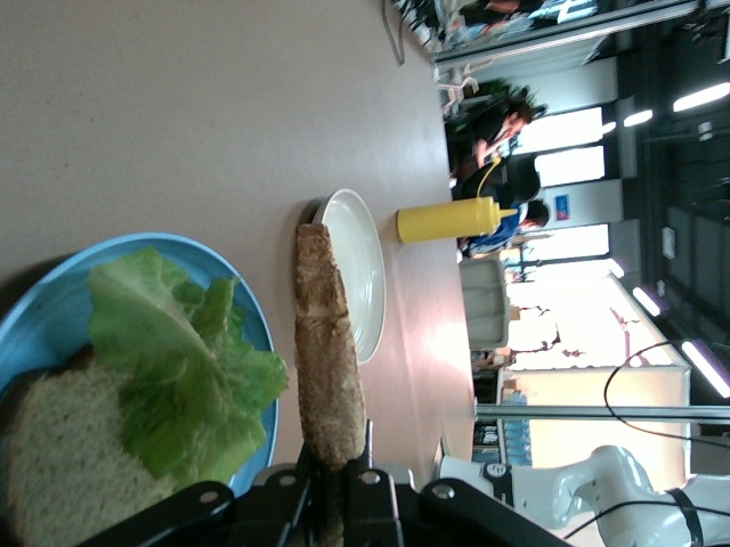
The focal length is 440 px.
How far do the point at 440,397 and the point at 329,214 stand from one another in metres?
0.707

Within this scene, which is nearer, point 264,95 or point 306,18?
point 264,95

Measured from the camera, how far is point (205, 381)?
0.213m

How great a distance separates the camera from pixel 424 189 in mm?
1119

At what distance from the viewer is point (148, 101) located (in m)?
0.272

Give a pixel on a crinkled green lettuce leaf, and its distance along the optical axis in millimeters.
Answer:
(183, 365), 212 millimeters

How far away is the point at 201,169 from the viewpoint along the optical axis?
314mm

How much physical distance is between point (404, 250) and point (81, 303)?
26.84 inches

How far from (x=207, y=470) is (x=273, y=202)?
0.804 feet

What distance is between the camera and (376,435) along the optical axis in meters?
0.611

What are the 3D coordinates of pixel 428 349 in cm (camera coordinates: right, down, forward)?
(13.2, 15.7, 98.0)

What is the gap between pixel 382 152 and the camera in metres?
0.774

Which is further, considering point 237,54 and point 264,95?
point 264,95

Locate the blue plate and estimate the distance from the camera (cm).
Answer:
(69, 285), 19.9 cm

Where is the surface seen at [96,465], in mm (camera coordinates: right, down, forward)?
(-124, 85, 199)

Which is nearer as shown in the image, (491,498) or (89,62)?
(491,498)

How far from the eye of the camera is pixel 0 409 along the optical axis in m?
0.174

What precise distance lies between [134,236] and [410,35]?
1119 mm

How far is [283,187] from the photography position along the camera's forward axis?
0.425 metres

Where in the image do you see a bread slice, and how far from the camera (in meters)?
[63, 467], 0.187 meters
